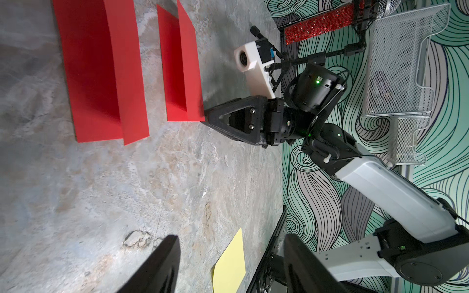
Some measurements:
What two moves in the plane perpendicular to the gripper's axis would put the TCP in line with the red paper at (96, 26)?
[A] left by 4.4 inches, then up by 4.4 inches
[B] right by 4.4 inches, then up by 4.4 inches
[C] left by 4.4 inches, then down by 4.4 inches
[D] right by 4.4 inches, then down by 4.4 inches
A
What's the approach-axis offset to the red paper at (96, 26) from the fingertips?
[A] 2.7 inches
[B] 5.8 inches
[C] 4.0 inches
[D] 1.9 inches
C
